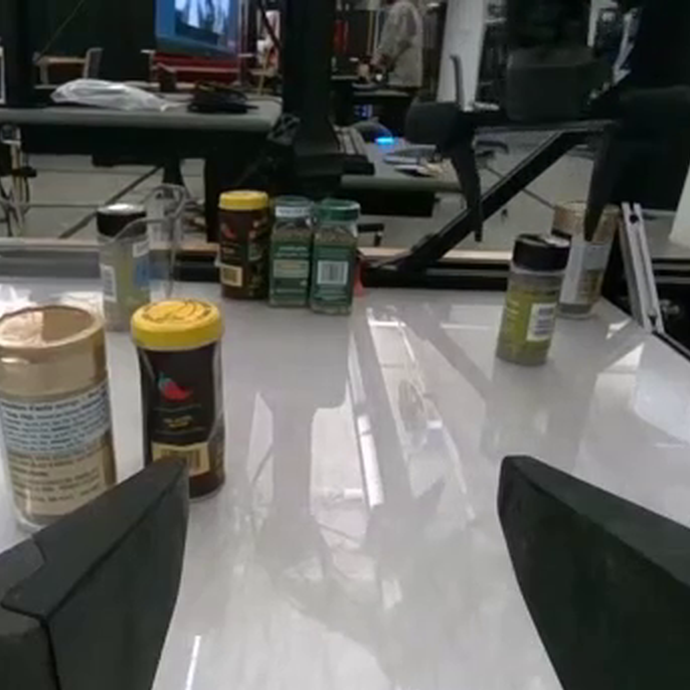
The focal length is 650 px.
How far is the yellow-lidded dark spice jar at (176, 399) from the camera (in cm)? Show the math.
Actual size ≈ 4.2 cm
Endpoints: (143, 400), (221, 398)
Apparent size = √((221 − 143)² + (400 − 398)²) = 78 px
Depth = focal length × actual size / apparent size = 650 × 4.2 / 78 = 35.0 cm
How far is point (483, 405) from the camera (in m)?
0.499
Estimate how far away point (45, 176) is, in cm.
113.1
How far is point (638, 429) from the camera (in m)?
0.472
